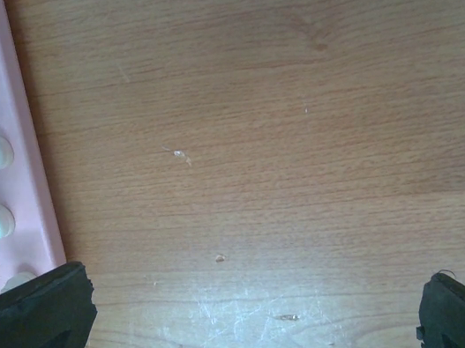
[request] How far in front of the tool tip does the pink tray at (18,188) sit along the gripper's pointing direction, ignoring sideways offset (metres)? Format: JSON
[reply] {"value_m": 0.070}
[request] To get my fingers lined up with the pink tray, which way and how far do I move sideways (metres)? Format: JSON Count right as positive.
[reply] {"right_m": -0.115}
